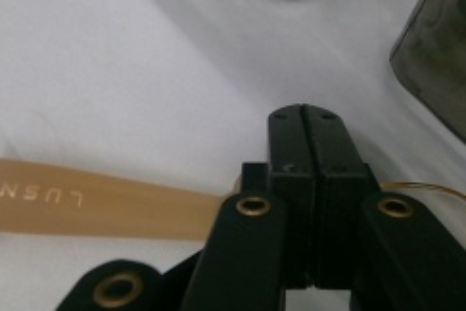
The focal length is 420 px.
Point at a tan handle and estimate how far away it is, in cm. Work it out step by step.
Pixel: (83, 198)
Endpoints: (73, 235), (75, 170)
Size in pixels = √((75 − 73)² + (235 − 170)²) = 65 px
Real size ≈ 1.6 cm
Distance from the camera = focal length × real size ÷ size in pixels = 420 × 1.6 ÷ 65 = 10.3 cm
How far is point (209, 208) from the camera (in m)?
0.098
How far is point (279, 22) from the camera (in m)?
0.129
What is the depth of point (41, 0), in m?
0.136
